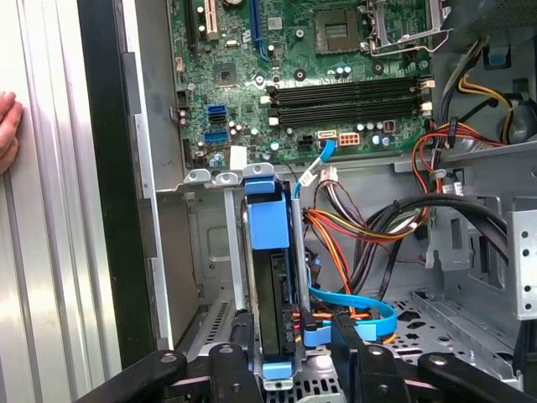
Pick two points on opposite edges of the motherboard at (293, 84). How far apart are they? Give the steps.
Actual span ≈ 24.5 cm
Edge pixels: (176, 84), (433, 84)
Apparent span = 433 − 176 = 257 px
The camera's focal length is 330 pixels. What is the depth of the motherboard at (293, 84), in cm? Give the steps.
Distance = focal length × actual span / apparent span = 330 × 24.5 / 257 = 31.5 cm
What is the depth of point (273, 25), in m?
0.324
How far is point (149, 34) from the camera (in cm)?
26.7
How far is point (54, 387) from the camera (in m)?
0.359
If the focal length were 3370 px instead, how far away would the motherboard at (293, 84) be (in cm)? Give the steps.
Distance = focal length × actual span / apparent span = 3370 × 24.5 / 257 = 321.3 cm
